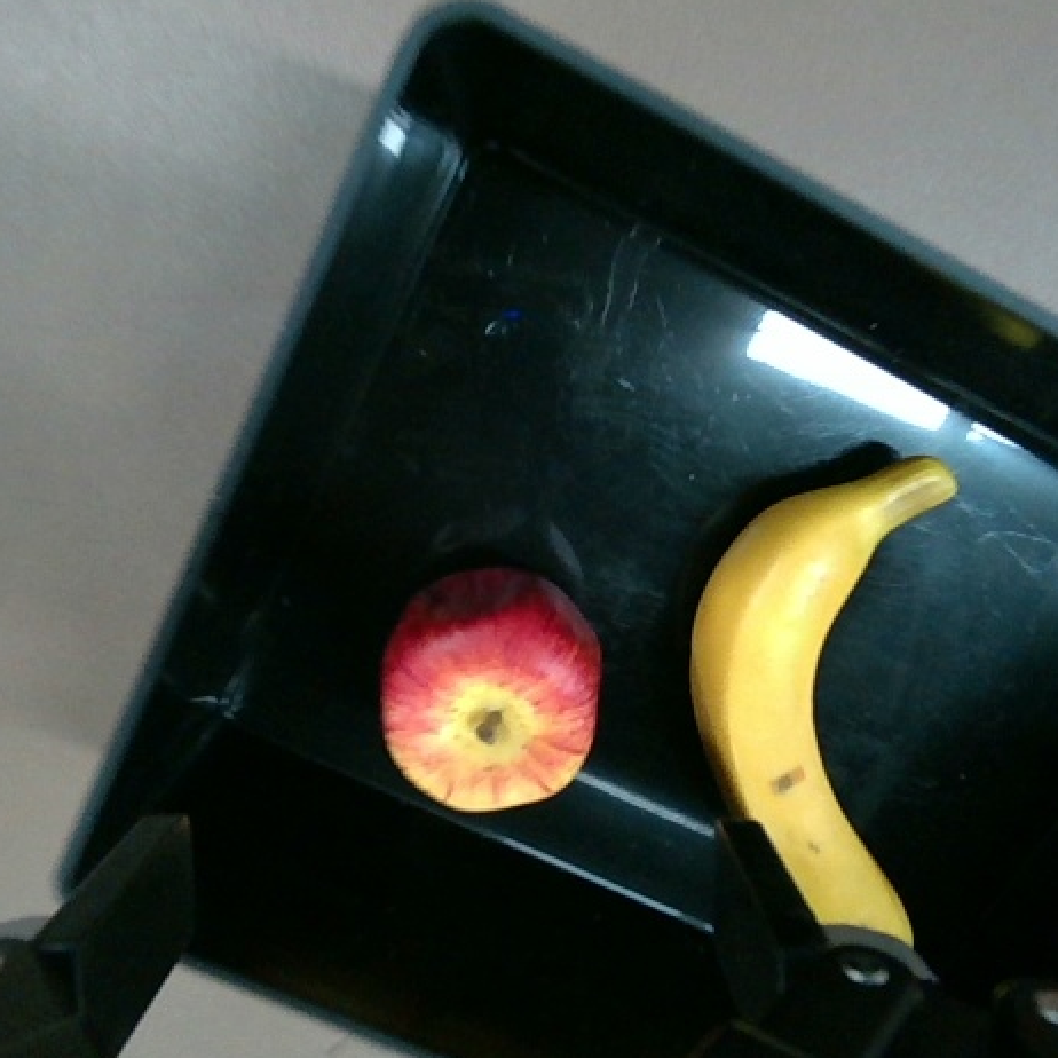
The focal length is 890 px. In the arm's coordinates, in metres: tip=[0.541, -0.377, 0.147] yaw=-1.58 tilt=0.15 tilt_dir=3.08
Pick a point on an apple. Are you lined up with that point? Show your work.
Apple: at (491, 690)
Going straight down, the gripper lands at: (474, 678)
Error right in the picture ~ 0.005 m
Error up in the picture ~ -0.004 m
Picture right, in the arm's axes = (cos(yaw), sin(yaw)) = (cos(-1.58), sin(-1.58)) = (-0.009, -1.000)
Picture up, in the arm's axes = (-sin(yaw), cos(yaw)) = (1.000, -0.009)
Move = error right * picture right + error up * picture up = 0.005 * (-0.009, -1.000) + (-0.004) * (1.000, -0.009) = (-0.004, -0.005) m
Goal = tip + move = (0.541, -0.377) + (-0.004, -0.005) = (0.537, -0.382) m
Distance to move = sqrt((-0.004)**2 + (-0.005)**2) = 0.006 m
Lined up (within 0.02 m)? 0.006 < 0.02, so yes
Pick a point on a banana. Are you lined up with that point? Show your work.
Banana: at (777, 685)
Going straight down, the gripper lands at: (474, 678)
Error right in the picture ~ 0.094 m
Error up in the picture ~ -0.016 m
Picture right, in the arm's axes = (cos(yaw), sin(yaw)) = (cos(-1.58), sin(-1.58)) = (-0.009, -1.000)
Picture up, in the arm's axes = (-sin(yaw), cos(yaw)) = (1.000, -0.009)
Move = error right * picture right + error up * picture up = 0.094 * (-0.009, -1.000) + (-0.016) * (1.000, -0.009) = (-0.017, -0.094) m
Goal = tip + move = (0.541, -0.377) + (-0.017, -0.094) = (0.524, -0.471) m
Distance to move = sqrt((-0.017)**2 + (-0.094)**2) = 0.096 m
Lined up (within 0.02 m)? 0.096 >= 0.02, so no
